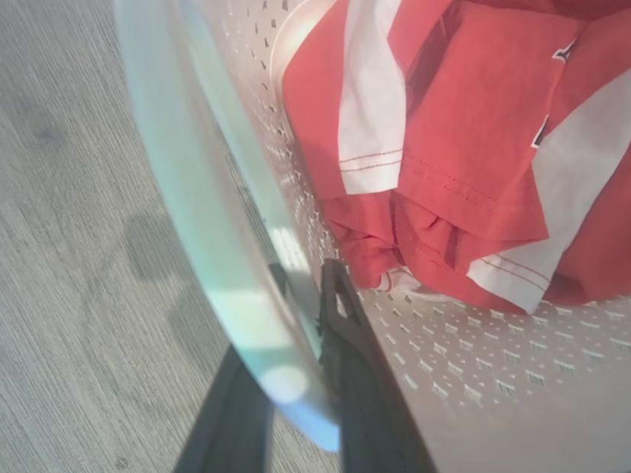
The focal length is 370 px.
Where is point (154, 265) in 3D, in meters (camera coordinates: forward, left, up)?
(0.265, 0.115, -0.021)

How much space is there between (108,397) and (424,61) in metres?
0.31

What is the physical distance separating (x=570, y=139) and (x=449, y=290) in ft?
0.27

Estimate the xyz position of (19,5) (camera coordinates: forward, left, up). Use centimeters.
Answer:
(23.4, 19.9, 15.5)

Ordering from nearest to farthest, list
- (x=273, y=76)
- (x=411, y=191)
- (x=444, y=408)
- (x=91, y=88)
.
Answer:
(x=444, y=408) < (x=411, y=191) < (x=273, y=76) < (x=91, y=88)

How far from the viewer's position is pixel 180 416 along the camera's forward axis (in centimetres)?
28.4

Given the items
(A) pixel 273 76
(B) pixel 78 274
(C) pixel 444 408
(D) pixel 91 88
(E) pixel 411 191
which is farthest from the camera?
(B) pixel 78 274

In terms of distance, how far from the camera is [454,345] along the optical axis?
16.3 centimetres

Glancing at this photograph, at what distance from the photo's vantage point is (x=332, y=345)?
7.8cm

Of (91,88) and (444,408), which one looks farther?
(91,88)

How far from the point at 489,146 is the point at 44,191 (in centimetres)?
28.2

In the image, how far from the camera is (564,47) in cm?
13.0

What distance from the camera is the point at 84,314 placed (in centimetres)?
27.0

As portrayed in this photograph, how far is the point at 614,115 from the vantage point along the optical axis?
13.2 cm

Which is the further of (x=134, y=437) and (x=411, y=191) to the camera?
(x=134, y=437)

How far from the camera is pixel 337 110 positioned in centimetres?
16.0

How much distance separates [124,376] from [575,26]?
1.099ft

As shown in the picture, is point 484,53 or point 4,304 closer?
point 484,53

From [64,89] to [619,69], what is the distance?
306 mm

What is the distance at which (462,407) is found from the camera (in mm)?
133

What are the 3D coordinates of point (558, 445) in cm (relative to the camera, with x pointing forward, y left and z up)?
(10.9, -7.3, -6.3)

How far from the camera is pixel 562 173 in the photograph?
5.77 inches

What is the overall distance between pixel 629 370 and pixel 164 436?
297 millimetres
